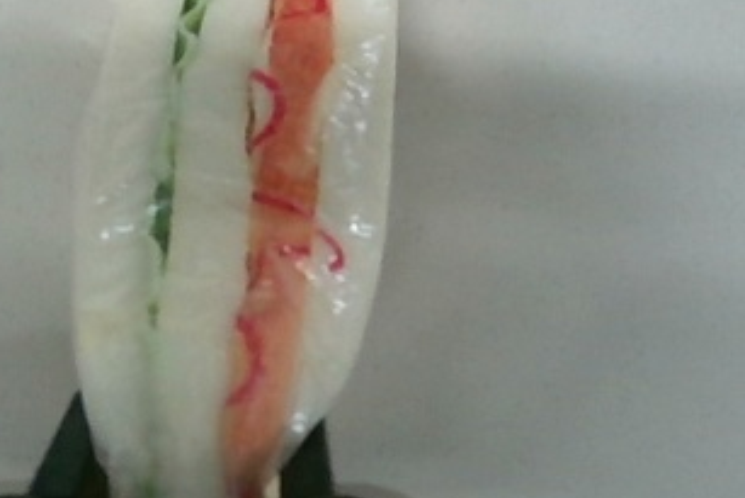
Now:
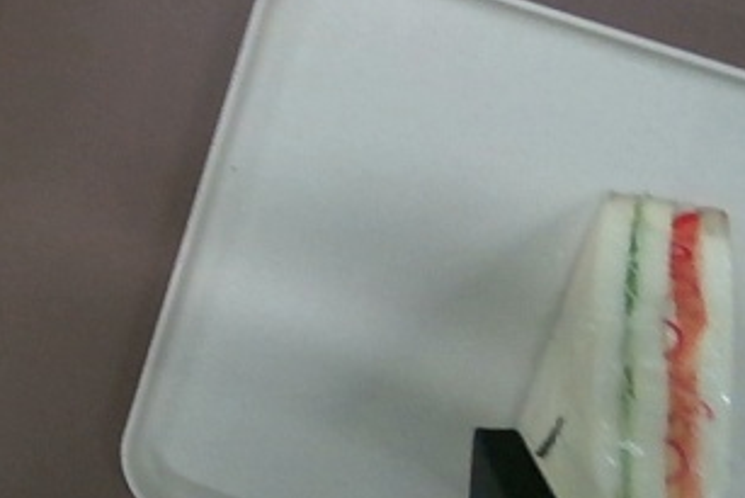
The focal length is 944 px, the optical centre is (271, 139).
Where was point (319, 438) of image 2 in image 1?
out of view
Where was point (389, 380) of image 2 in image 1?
out of view
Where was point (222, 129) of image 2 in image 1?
out of view
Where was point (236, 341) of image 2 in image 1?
out of view
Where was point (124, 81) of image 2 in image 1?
out of view
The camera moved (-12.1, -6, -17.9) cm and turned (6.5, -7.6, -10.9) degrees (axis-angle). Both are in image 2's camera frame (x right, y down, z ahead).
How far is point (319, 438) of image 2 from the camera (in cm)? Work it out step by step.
In image 1: out of view, so can't triangulate
Estimated depth ≈ 41.2 cm
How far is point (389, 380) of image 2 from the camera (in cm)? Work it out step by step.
In image 1: out of view, so can't triangulate
Estimated depth ≈ 40.4 cm
